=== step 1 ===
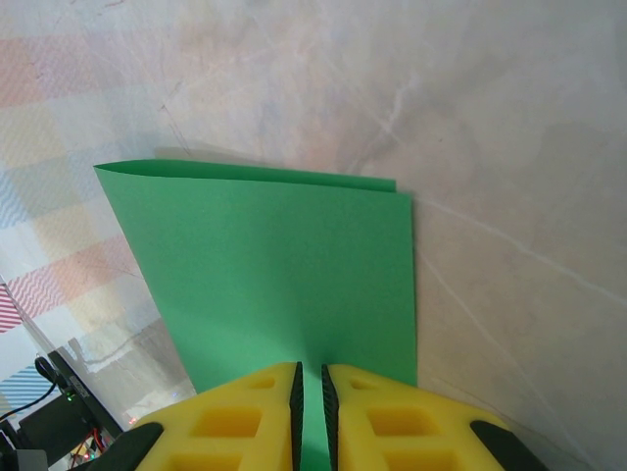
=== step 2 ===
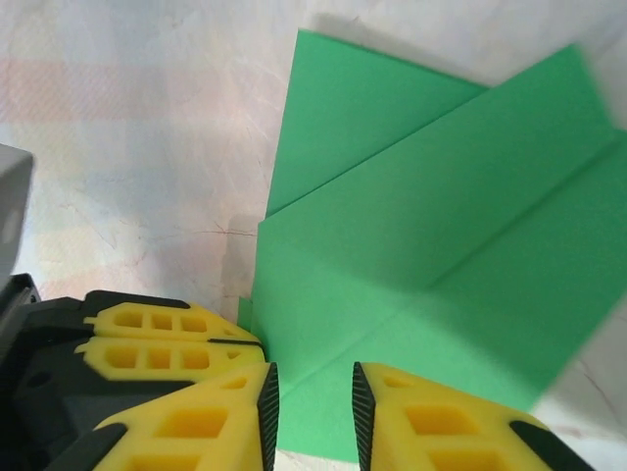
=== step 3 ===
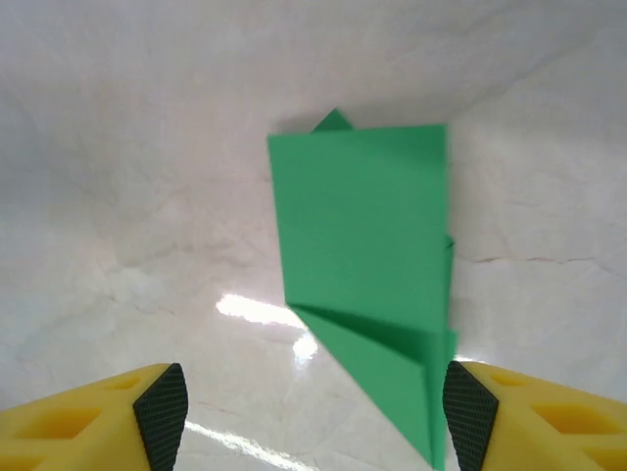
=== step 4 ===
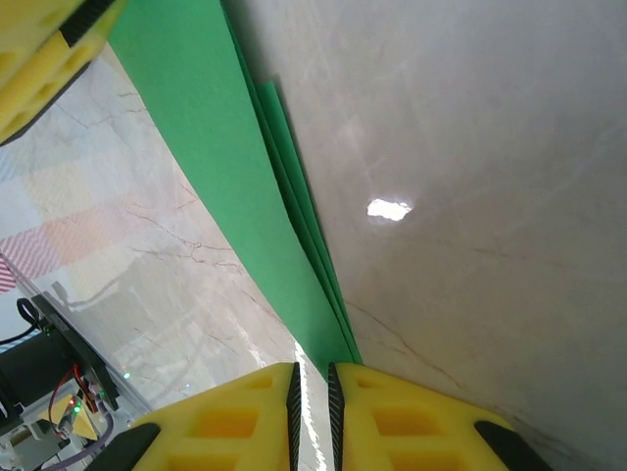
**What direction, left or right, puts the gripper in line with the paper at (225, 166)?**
It's left for the paper at (225, 166).

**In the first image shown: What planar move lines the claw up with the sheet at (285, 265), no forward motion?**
Move the gripper 7mm left and 30mm up.

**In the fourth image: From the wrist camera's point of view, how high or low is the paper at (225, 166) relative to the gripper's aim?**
Target offset 49mm up.

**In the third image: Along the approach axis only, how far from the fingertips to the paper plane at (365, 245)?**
Around 109mm to go.

